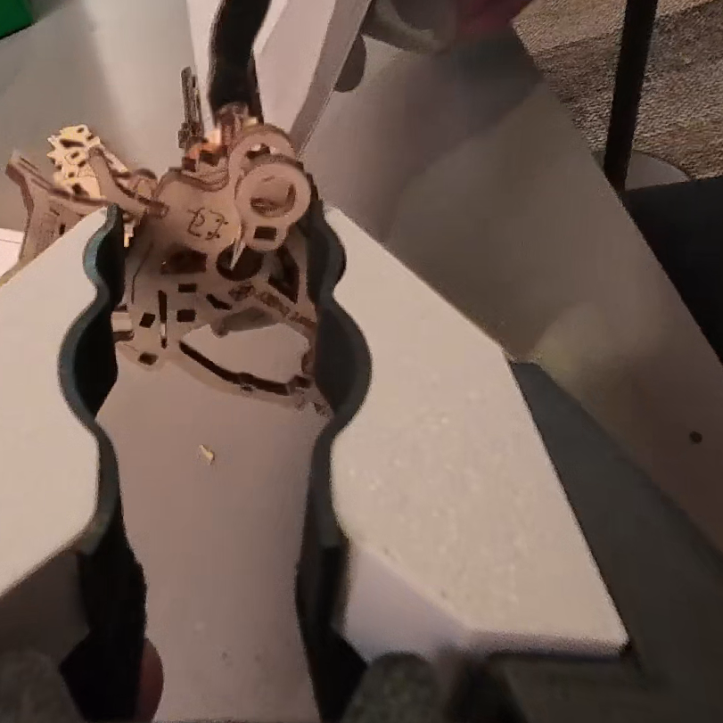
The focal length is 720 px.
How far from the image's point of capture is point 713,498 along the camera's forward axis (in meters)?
0.182

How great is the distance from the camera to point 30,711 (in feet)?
0.181

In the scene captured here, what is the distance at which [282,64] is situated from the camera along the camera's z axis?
0.150m

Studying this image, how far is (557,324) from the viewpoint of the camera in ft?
0.686

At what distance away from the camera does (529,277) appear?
0.219 metres

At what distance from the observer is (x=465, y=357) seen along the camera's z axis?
0.098 meters

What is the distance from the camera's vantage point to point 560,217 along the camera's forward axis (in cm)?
22.7
